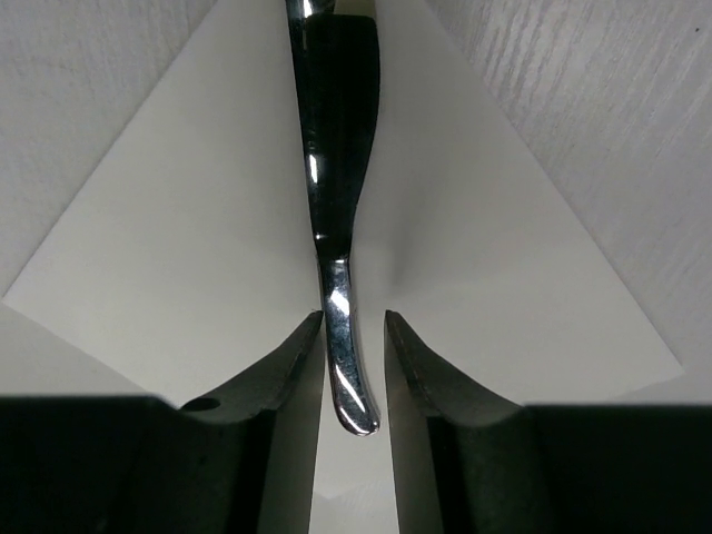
does the spot at pixel (288, 460) sit closer to the lens than the spot at pixel (317, 226) does
Yes or no? Yes.
Find the difference in distance from the camera, the spot at pixel (354, 256) versus the spot at pixel (409, 368). Tell me briefly. About 5.6 centimetres.
Compute the depth of the napkin at (167, 256) in camera coordinates. Tell me briefly. Roughly 16.0 centimetres.
